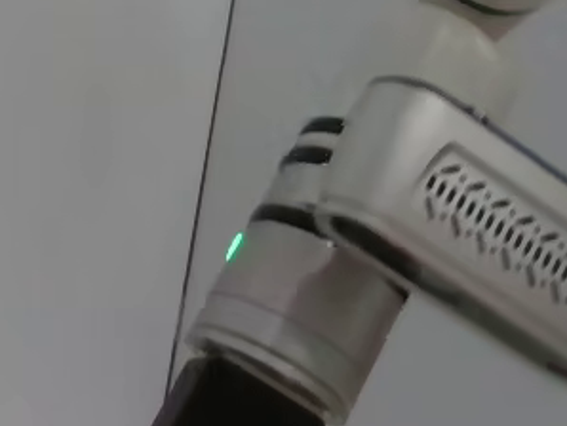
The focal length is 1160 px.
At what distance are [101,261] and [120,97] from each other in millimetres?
120

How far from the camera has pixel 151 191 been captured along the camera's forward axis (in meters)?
0.90

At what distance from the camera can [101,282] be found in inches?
33.62

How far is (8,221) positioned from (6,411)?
13.1cm

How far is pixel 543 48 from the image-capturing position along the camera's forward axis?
91.5 cm

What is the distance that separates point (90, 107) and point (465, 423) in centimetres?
38.7

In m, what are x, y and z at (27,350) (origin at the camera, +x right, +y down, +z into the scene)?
(-0.170, 0.092, 0.778)

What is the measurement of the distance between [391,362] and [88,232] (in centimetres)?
27.4

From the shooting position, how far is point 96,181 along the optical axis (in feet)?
2.70

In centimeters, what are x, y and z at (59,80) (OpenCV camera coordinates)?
(-14.6, -8.7, 75.4)

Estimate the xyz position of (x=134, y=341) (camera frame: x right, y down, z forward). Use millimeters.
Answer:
(-118, 101, 919)

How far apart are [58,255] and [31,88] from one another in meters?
0.13

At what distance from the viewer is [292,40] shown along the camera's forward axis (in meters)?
0.97

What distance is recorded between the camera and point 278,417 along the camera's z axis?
408 millimetres

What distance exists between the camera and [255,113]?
38.40 inches

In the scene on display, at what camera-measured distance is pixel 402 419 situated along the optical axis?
0.94 meters

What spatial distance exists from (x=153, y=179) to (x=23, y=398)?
0.673 feet

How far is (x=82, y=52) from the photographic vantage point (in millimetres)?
776
